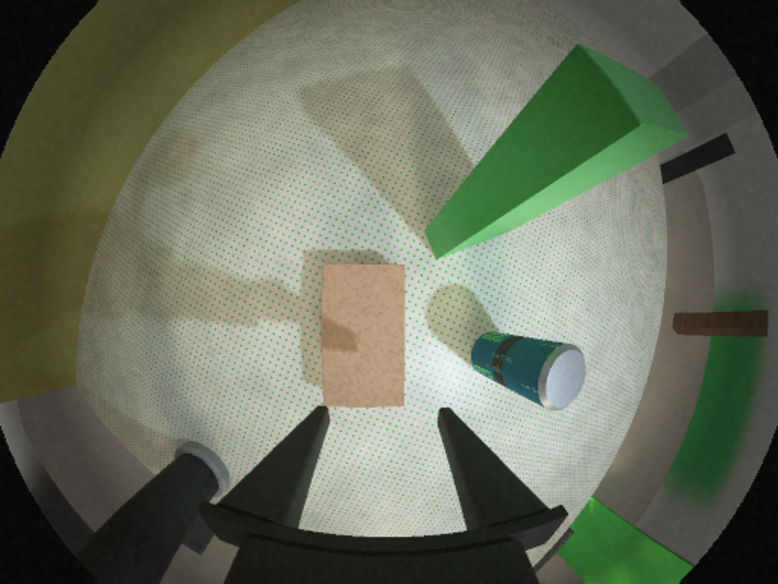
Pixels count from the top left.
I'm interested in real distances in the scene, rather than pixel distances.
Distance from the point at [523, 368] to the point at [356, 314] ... 14.8 centimeters
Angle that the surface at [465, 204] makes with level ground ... 90°
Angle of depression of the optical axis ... 83°
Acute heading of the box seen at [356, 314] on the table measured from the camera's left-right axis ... 90°
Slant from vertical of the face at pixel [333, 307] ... 90°
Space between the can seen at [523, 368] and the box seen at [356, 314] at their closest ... 8.4 centimeters
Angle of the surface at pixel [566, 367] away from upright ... 90°
